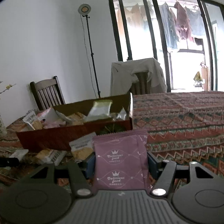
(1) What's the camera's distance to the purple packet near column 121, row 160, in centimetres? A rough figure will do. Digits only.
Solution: 11
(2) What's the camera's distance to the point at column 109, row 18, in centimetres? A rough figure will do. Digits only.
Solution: 169
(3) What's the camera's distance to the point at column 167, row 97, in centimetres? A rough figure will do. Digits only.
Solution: 58
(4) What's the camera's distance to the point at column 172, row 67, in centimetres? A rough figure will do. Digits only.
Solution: 311
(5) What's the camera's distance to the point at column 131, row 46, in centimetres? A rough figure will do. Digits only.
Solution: 186
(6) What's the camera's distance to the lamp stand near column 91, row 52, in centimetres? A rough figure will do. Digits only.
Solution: 168
